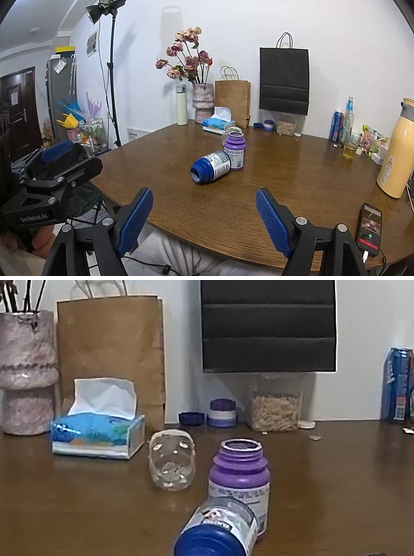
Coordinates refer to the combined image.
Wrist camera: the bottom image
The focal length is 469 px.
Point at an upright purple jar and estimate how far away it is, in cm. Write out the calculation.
Position in the image: (239, 478)
Endpoints: (208, 483), (268, 487)
Apparent size = sqrt((268 - 208)**2 + (487 - 483)**2) = 60 px
Actual size ~ 6.0 cm
Depth = focal length * actual size / apparent size = 469 * 6.0 / 60 = 46.9 cm
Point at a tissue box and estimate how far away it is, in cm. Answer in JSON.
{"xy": [96, 429], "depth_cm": 73.7}
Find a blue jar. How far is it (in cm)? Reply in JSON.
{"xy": [214, 548], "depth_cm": 35.4}
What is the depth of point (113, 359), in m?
0.90
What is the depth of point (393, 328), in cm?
94.0
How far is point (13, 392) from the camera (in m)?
0.87
